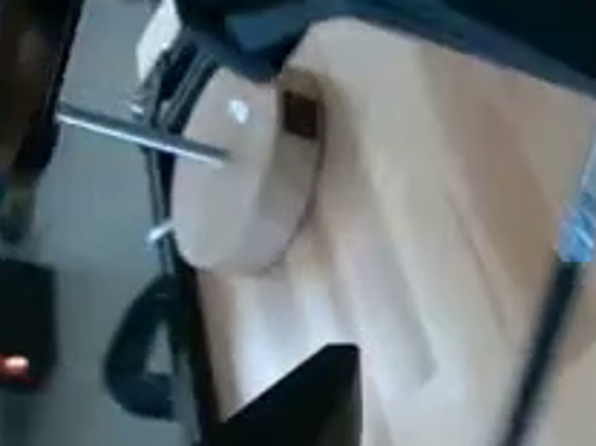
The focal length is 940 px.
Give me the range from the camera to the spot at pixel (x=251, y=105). 59.0 cm
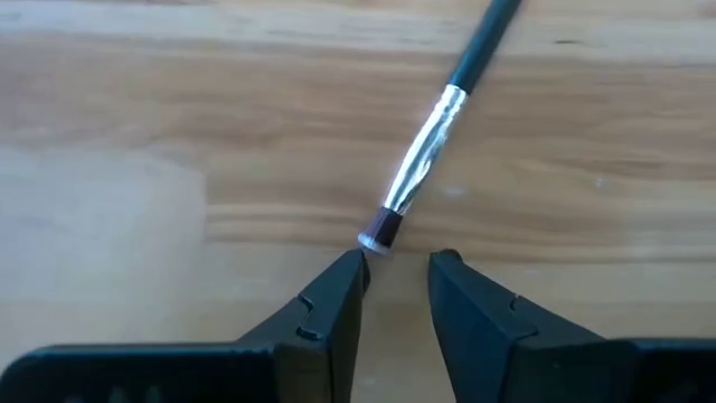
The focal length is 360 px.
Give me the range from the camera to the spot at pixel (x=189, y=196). 10.0 cm
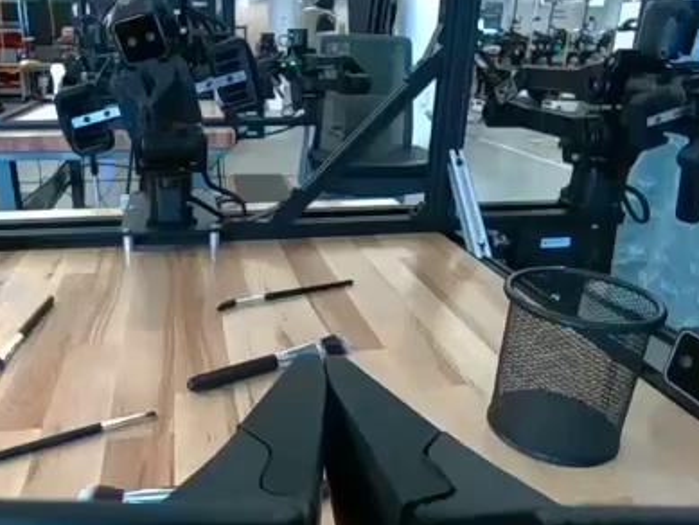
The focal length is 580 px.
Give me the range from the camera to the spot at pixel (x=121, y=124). 54.8 cm
